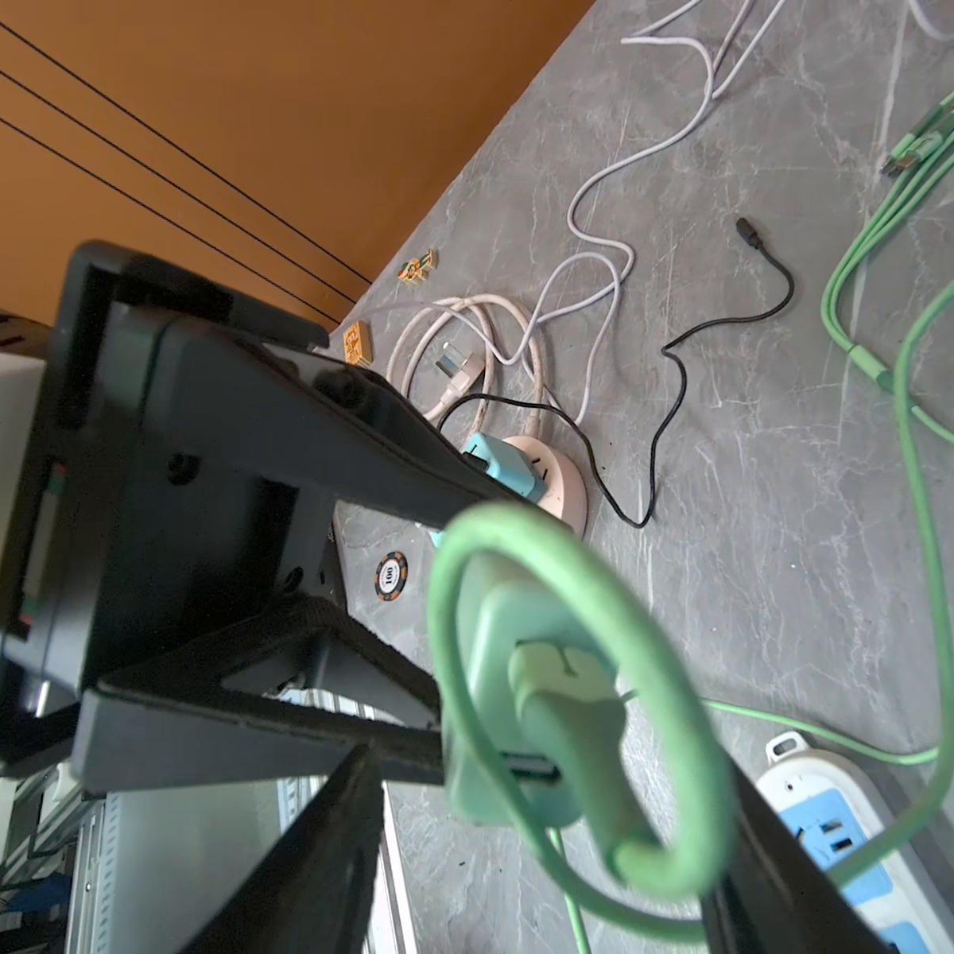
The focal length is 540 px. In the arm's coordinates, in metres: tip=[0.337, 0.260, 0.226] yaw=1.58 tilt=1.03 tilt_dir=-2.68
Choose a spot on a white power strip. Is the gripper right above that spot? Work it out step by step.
White power strip: at (825, 800)
Spot straight below the gripper: (539, 770)
Offset right in the image ≈ 0.011 m
Offset up in the image ≈ -0.019 m
Image right, in the arm's axes = (cos(yaw), sin(yaw)) = (cos(1.58), sin(1.58)) = (-0.009, 1.000)
Image up, in the arm's axes = (-sin(yaw), cos(yaw)) = (-1.000, -0.009)
Move = offset right * image right + offset up * image up = 0.011 * (-0.009, 1.000) + (-0.019) * (-1.000, -0.009) = (0.019, 0.011) m
Target = tip + move = (0.337, 0.260) + (0.019, 0.011) = (0.356, 0.271) m
Length of the move = sqrt(0.019^2 + 0.011^2) = 0.022 m
Lined up (within 0.02 m)? 0.022 >= 0.02, so no
